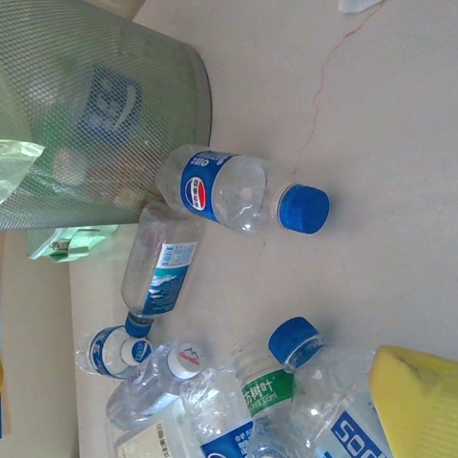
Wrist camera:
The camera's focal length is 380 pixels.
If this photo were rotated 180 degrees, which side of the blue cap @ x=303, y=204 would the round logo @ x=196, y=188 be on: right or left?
right
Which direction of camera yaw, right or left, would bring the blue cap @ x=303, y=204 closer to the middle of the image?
right
